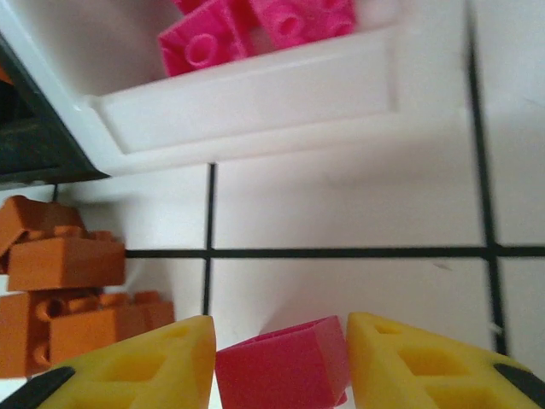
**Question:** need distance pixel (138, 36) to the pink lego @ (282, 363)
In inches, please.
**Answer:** 5.3 inches

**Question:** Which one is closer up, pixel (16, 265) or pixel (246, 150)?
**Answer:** pixel (246, 150)

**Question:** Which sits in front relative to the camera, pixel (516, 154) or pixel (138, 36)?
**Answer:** pixel (516, 154)

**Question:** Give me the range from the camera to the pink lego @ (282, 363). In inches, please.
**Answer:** 3.4 inches

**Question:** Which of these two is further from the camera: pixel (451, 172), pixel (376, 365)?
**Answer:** pixel (451, 172)

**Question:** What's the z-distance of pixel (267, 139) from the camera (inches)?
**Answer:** 4.0 inches

